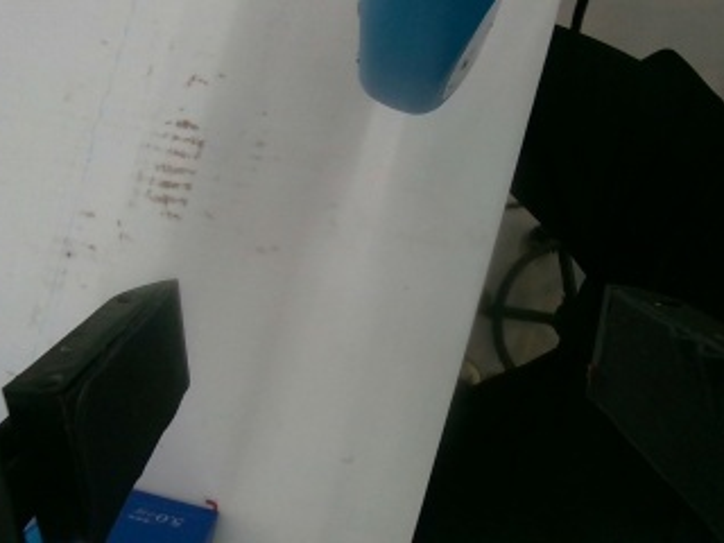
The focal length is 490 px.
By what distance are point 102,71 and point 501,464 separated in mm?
483

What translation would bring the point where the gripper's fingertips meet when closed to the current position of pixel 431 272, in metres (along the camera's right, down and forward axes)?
(0.046, -0.007, 0.247)

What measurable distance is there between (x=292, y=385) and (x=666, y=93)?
43.4 cm

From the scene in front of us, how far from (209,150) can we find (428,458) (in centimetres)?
27.3

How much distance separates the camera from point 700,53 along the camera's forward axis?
1085 mm

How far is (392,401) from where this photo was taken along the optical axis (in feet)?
1.169

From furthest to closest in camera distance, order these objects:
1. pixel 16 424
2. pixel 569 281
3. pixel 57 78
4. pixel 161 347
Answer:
pixel 569 281, pixel 57 78, pixel 161 347, pixel 16 424

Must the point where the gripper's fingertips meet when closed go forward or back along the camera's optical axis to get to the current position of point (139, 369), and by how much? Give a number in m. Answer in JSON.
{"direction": "back", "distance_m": 0.035}

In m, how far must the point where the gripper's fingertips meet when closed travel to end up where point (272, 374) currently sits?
0.253

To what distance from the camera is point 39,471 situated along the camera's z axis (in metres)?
0.062

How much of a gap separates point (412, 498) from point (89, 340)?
332 millimetres

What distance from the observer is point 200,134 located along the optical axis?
1.141 ft

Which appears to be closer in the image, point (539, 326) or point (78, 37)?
point (78, 37)

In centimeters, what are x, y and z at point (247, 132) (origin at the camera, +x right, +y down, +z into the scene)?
(-8.3, -10.0, 35.1)

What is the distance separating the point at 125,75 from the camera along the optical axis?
1.129 ft

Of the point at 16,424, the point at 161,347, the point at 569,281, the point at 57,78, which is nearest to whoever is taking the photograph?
the point at 16,424

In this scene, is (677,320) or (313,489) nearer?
(677,320)

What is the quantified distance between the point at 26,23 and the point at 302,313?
28.8cm

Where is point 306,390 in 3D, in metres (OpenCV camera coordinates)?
(-0.040, 0.085, 0.351)

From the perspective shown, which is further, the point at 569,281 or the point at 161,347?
the point at 569,281

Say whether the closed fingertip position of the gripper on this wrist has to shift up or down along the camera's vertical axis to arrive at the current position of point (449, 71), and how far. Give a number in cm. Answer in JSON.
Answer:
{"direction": "up", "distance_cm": 7.8}

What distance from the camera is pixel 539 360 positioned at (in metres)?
0.546

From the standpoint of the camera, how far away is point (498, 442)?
1.611ft

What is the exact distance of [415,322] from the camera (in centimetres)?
35.9

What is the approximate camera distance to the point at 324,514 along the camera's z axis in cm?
35.1

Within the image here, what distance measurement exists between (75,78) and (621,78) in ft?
1.568

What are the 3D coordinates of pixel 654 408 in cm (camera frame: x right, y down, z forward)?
(4.4, 2.1, 7.5)
